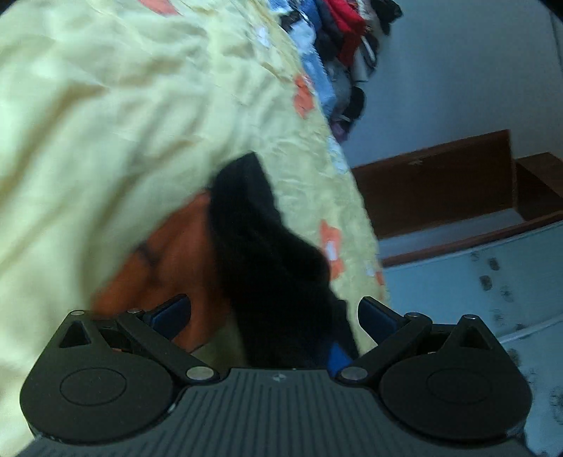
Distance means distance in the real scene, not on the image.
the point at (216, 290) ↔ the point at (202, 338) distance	1.5 in.
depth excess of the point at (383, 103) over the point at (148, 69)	79.5 in.
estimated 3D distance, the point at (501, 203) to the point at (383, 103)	69.2 in.
